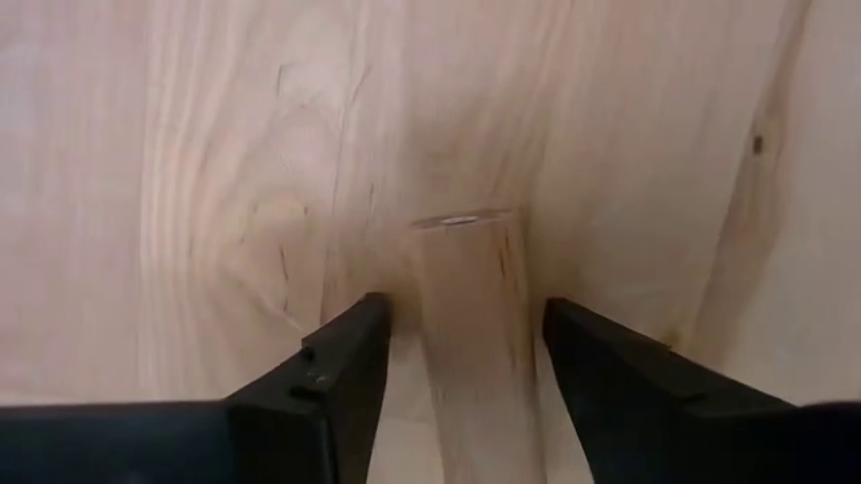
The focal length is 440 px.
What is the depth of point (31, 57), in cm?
8.9
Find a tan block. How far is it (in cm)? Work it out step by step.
Position in the image: (466, 323)
Endpoints: (425, 354), (531, 344)
Size in the image = √((531 - 425)² + (354 - 344)²) = 106 px
True size ≈ 2.4 cm
Distance = focal length × true size / size in the image = 440 × 2.4 / 106 = 10.0 cm
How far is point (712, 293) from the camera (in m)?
0.10
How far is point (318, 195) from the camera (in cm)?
9.4
